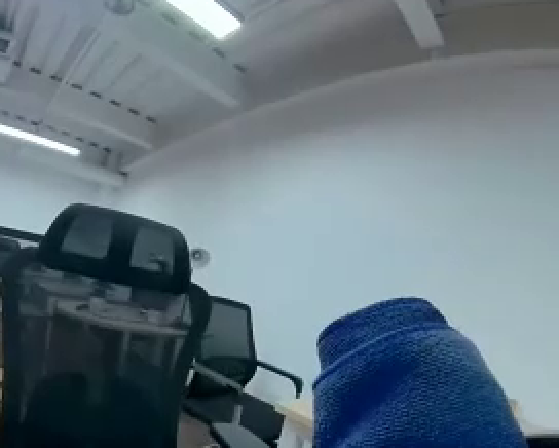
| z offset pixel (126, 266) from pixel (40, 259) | 120 mm |
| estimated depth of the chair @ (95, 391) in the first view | 568 mm |
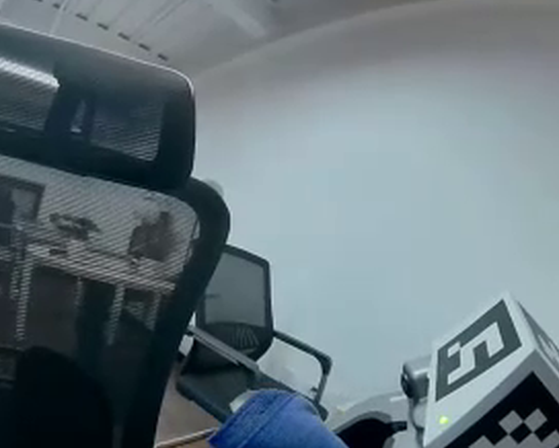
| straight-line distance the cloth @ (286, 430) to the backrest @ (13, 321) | 346 mm |
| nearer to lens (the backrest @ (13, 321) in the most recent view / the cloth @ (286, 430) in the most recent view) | The cloth |
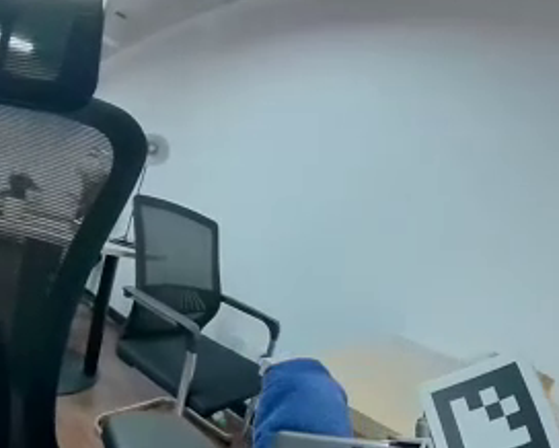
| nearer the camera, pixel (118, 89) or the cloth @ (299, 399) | The cloth @ (299, 399) |
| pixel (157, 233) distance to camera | 1144 mm |
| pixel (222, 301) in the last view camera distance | 1377 mm |
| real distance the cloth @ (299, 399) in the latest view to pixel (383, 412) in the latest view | 171 mm |
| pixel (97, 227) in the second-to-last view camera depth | 368 mm |
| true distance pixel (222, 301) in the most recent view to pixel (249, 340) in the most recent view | 316 mm |
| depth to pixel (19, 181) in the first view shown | 3875 mm |
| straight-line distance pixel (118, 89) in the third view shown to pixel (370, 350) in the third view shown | 3585 mm |
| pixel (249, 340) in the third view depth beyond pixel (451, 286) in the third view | 350 mm |
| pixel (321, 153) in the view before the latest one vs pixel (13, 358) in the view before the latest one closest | Pixel (13, 358) in the view before the latest one |
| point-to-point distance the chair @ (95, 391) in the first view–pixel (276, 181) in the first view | 2084 mm |
